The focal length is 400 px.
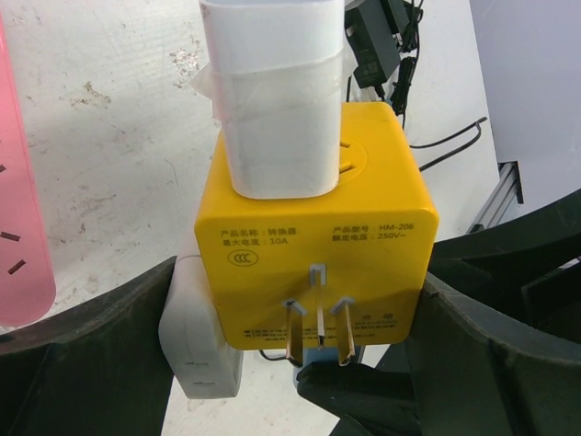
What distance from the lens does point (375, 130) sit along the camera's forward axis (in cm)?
11.8

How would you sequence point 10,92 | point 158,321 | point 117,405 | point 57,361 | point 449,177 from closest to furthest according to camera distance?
point 57,361
point 117,405
point 158,321
point 10,92
point 449,177

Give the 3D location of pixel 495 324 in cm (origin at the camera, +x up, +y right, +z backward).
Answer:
(-2.3, 4.5, -8.5)

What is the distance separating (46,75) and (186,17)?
0.099m

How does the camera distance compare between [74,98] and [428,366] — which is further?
[74,98]

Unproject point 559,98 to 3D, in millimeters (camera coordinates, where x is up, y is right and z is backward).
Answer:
(199, 449, -639)

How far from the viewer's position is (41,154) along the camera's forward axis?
0.211 metres

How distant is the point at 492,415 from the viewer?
2.81 inches

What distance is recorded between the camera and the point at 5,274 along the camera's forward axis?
0.574 ft

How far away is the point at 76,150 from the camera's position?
0.223m

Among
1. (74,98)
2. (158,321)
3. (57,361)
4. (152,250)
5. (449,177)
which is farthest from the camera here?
(449,177)

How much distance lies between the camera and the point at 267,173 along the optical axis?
0.089 m

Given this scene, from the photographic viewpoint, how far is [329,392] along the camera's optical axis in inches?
5.43

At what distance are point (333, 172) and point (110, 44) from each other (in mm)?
202

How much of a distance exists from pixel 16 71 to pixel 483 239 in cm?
23.6

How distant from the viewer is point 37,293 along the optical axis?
18.5 cm

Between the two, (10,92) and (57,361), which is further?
(10,92)

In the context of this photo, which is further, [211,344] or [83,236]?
[83,236]

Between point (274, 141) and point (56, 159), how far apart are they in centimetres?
18.0

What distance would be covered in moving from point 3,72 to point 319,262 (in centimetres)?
16.7

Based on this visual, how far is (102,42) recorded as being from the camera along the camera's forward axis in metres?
0.230

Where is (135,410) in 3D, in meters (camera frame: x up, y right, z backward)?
(-0.050, -0.040, -0.104)
